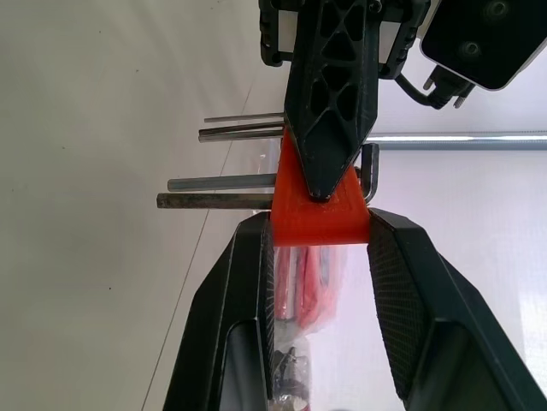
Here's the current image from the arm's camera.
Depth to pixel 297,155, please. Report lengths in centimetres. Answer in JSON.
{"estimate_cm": 10.2}
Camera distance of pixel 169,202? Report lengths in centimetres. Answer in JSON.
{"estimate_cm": 13.1}
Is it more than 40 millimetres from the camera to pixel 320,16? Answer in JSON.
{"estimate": true}
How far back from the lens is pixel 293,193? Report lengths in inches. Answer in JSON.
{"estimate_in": 3.9}
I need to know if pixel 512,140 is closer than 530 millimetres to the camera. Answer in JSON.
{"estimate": false}
